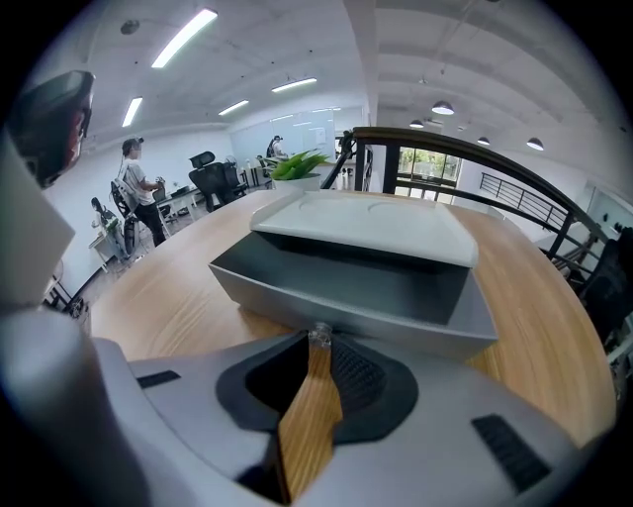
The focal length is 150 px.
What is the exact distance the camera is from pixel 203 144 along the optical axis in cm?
356.2

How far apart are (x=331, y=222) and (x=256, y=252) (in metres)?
0.098

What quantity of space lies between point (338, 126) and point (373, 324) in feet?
18.177

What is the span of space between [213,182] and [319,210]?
2.145m

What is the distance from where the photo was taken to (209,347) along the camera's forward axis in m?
0.122

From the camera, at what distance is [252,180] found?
4787 millimetres

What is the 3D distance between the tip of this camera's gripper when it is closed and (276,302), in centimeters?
3.6

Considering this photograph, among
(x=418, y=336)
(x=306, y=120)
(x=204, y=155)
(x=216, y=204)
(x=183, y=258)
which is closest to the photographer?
(x=418, y=336)

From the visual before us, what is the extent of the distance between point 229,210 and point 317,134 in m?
4.928

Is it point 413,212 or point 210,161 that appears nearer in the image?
point 413,212

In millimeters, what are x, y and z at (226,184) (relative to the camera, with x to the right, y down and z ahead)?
(-1259, -984, 1723)

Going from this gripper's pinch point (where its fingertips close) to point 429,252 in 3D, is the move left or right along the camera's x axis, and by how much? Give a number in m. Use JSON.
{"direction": "right", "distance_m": 0.106}

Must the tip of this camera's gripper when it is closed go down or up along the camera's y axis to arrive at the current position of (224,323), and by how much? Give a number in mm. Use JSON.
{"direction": "down", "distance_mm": 23}

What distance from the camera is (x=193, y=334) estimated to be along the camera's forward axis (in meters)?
0.132

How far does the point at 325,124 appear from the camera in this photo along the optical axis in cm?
364.6

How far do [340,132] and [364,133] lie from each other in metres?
4.768

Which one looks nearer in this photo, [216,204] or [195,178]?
[195,178]

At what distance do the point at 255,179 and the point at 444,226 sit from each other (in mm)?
5864

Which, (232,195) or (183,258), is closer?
(183,258)

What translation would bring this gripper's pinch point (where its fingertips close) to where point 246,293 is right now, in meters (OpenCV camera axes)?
(-0.061, -0.018, 0.025)

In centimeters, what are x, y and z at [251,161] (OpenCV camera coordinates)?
(-240.7, -342.2, 457.6)

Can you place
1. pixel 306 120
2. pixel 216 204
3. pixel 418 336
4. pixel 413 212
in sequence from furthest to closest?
pixel 306 120 > pixel 216 204 > pixel 413 212 > pixel 418 336

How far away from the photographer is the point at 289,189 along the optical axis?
0.284 m

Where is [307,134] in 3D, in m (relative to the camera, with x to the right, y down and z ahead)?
(-0.360, -3.816, 3.864)

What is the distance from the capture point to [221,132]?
3.937 metres

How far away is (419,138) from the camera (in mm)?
465

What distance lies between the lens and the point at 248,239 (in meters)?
0.172
